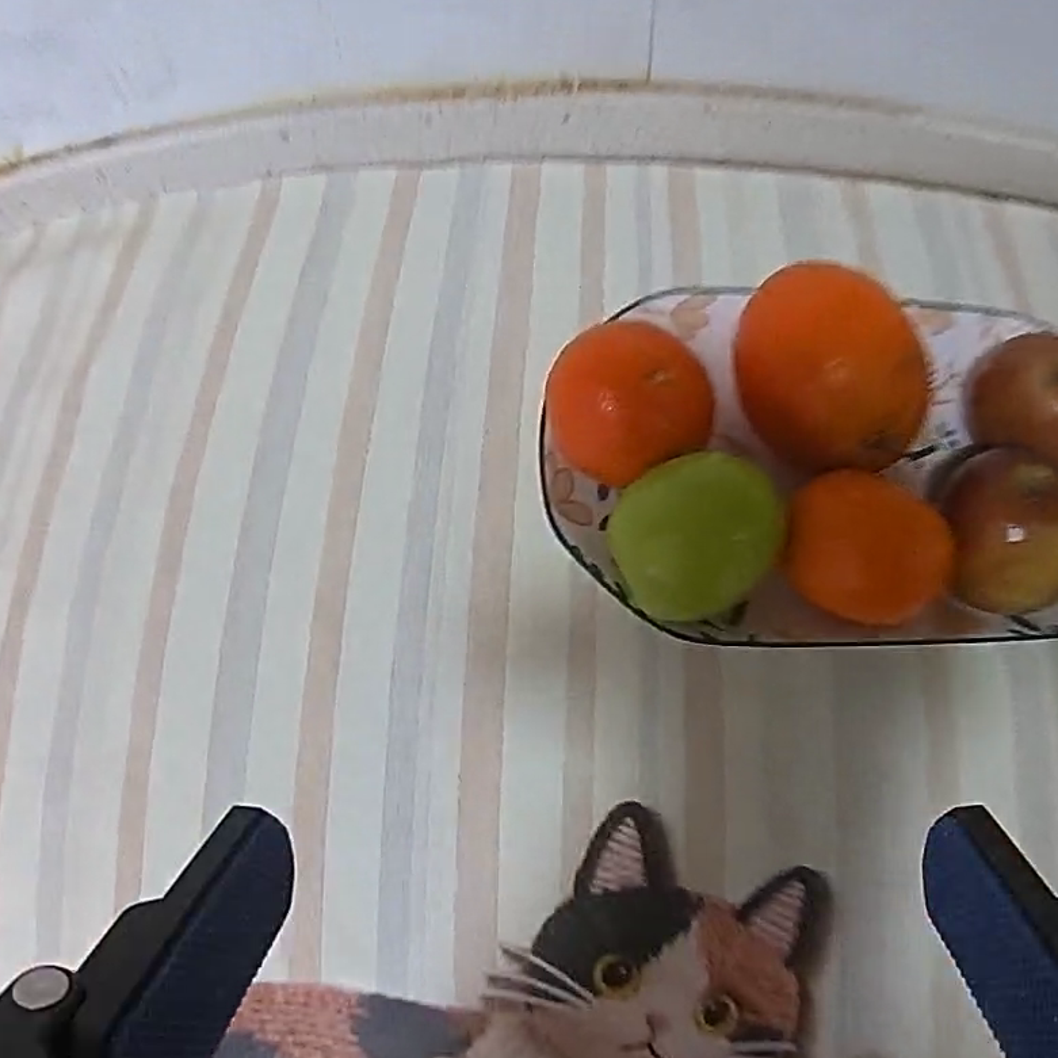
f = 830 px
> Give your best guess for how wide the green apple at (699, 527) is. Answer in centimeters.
I'd estimate 5.7 centimeters.
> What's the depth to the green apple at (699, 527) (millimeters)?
260 millimeters or so.
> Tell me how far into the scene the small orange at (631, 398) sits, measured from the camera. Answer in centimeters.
It's roughly 28.2 centimeters from the lens.
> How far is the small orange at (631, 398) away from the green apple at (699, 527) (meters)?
They're about 0.055 meters apart.
